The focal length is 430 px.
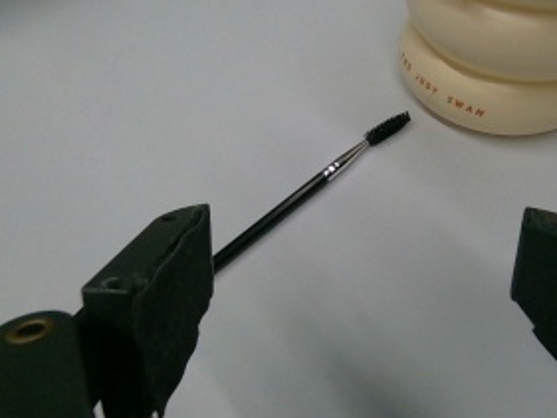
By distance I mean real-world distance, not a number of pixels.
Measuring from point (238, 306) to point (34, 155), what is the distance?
0.455ft

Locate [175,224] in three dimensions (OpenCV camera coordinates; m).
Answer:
(-0.020, 0.003, 0.088)

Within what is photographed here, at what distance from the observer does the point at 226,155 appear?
0.211m

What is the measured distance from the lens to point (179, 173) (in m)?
0.209

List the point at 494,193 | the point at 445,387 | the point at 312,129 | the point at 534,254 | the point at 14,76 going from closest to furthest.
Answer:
the point at 534,254
the point at 445,387
the point at 494,193
the point at 312,129
the point at 14,76

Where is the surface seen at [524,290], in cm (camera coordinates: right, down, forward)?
(5.3, 1.8, 8.9)

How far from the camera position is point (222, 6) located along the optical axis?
11.24 inches

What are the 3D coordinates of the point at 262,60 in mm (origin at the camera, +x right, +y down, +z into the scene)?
(-9, -86, 249)

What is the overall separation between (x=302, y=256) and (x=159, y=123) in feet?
0.360

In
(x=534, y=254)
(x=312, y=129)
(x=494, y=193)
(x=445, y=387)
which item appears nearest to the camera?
(x=534, y=254)

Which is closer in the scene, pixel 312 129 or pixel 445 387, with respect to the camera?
pixel 445 387

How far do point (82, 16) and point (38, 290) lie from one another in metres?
0.199

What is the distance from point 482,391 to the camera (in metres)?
0.138

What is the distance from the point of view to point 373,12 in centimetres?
26.4

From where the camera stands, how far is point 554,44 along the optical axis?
5.79 inches

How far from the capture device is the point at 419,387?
0.142 metres

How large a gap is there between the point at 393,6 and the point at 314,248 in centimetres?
18.0

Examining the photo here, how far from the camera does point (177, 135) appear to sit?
0.223 meters

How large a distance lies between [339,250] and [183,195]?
0.252 feet

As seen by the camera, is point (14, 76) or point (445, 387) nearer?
point (445, 387)

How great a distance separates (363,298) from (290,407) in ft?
0.152

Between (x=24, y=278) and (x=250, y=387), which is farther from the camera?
(x=24, y=278)

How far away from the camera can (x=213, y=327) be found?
0.165m
